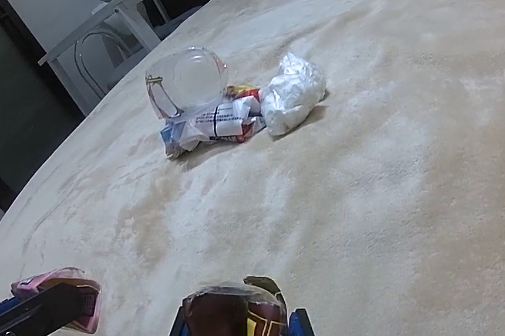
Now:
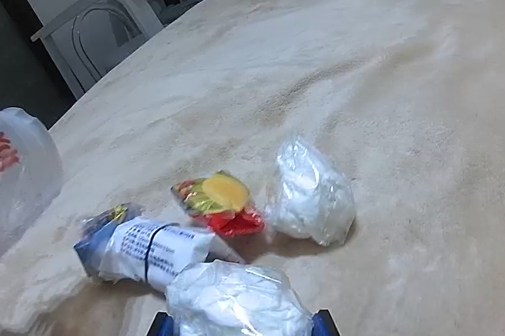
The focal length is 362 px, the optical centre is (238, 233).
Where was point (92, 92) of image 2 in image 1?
[116, 90]
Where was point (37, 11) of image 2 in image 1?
[38, 39]
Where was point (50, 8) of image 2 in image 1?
[50, 37]
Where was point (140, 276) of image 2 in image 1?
[209, 131]
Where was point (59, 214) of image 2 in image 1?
[128, 143]
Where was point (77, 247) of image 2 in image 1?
[162, 131]
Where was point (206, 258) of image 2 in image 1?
[249, 109]
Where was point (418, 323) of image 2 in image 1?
[366, 108]
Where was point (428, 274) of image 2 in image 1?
[368, 93]
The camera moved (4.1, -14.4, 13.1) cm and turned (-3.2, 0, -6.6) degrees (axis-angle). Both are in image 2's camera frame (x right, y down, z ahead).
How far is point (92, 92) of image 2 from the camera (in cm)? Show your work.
Same point in image 1: (116, 90)
Lens distortion: too large to triangulate
Depth ~ 65.7 cm
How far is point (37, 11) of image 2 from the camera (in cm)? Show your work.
Same point in image 1: (38, 39)
Lens distortion: too large to triangulate
Depth ~ 120.6 cm
